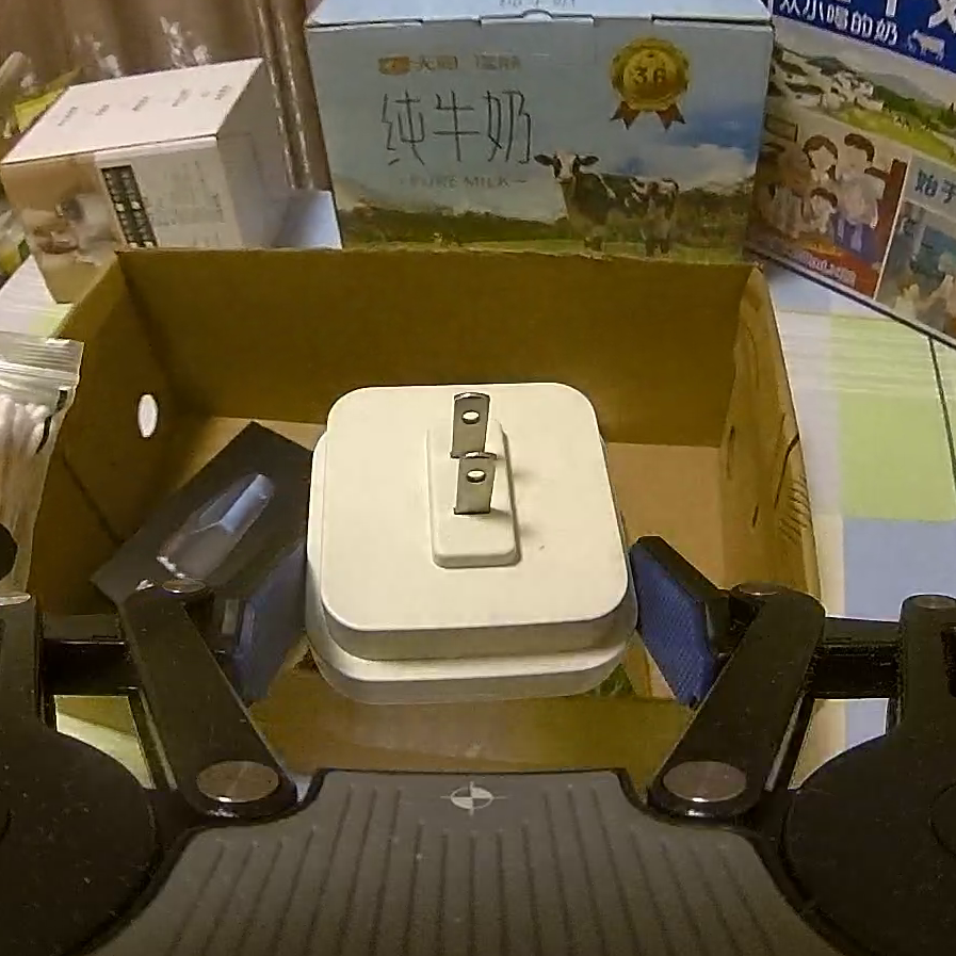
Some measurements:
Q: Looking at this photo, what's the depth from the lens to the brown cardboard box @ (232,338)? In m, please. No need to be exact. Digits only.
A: 0.42
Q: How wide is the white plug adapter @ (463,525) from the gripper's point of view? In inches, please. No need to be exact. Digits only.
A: 2
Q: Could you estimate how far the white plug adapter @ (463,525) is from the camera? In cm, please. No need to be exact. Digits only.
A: 12
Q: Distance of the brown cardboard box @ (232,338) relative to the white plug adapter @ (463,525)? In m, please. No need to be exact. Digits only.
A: 0.33
